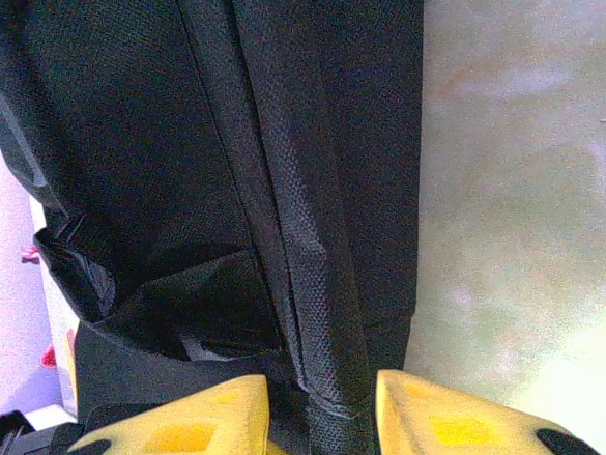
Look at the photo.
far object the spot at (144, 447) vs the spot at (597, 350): spot at (597, 350)
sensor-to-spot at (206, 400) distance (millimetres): 77
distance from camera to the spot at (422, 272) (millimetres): 142
